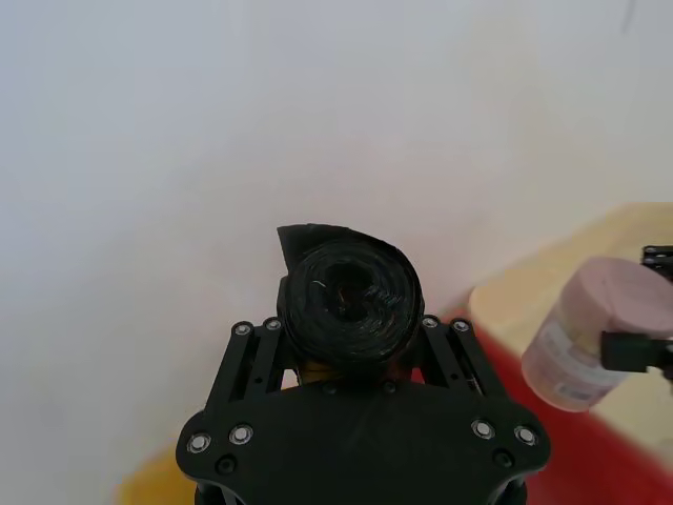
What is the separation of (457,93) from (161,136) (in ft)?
0.82

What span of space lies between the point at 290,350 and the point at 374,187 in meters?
0.23

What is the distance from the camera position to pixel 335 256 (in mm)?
148

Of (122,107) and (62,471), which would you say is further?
(62,471)

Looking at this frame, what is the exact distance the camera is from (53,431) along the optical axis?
283 mm

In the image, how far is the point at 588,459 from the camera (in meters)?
0.30

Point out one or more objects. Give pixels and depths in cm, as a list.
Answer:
- garbage bag (352, 300): 14.3 cm

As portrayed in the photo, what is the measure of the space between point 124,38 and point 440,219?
30.0 centimetres

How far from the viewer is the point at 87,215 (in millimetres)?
246

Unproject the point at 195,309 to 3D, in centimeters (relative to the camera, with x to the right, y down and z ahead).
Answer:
(-10.4, 4.1, 30.5)

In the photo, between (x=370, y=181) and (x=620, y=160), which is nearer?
(x=370, y=181)

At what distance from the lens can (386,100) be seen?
329 millimetres

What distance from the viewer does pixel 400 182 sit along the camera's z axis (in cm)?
36.8

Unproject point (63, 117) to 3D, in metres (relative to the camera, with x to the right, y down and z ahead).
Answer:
(-0.151, -0.076, 0.227)

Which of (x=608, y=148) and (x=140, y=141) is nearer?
(x=140, y=141)

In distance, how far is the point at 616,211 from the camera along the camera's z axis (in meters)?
0.56

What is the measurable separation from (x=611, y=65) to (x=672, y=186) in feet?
0.91

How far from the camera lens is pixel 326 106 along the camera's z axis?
304 mm
